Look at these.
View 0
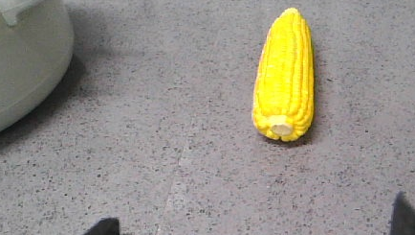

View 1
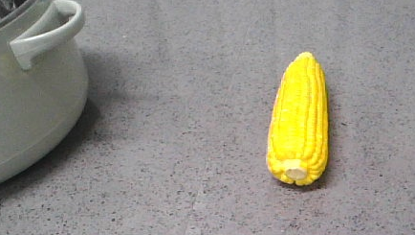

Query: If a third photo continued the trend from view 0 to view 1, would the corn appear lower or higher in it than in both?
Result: lower
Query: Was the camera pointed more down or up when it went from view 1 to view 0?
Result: down
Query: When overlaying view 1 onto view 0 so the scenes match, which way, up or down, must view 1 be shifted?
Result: up
